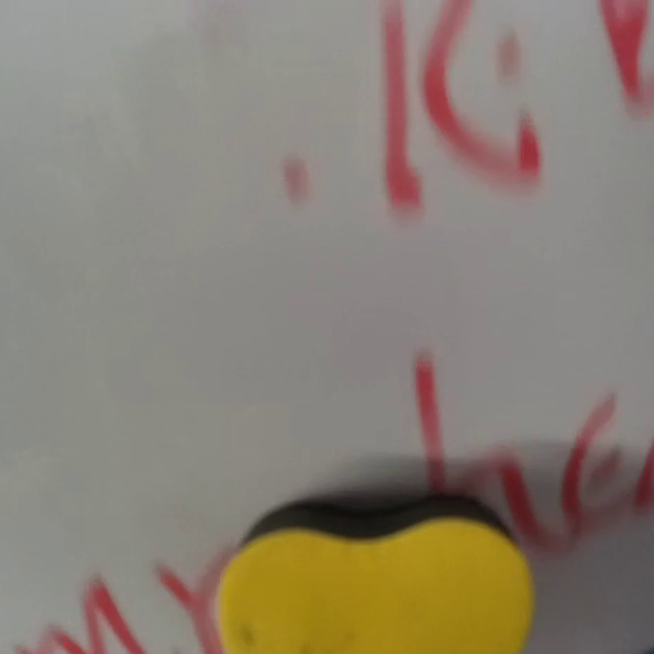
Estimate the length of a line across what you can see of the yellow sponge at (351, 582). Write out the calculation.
Real size ≈ 3.7 cm
Edge pixels: (220, 582), (532, 582)
Apparent size = 532 - 220 = 312 px
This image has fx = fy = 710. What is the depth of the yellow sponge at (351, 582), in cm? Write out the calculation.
Distance from the camera = focal length × real size / apparent size = 710 × 3.7 / 312 = 8.4 cm
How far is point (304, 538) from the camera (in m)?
0.079
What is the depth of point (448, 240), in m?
0.086
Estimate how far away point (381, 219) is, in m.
0.084
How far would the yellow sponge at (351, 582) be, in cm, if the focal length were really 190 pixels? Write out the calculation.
Distance from the camera = focal length × real size / apparent size = 190 × 3.7 / 312 = 2.3 cm
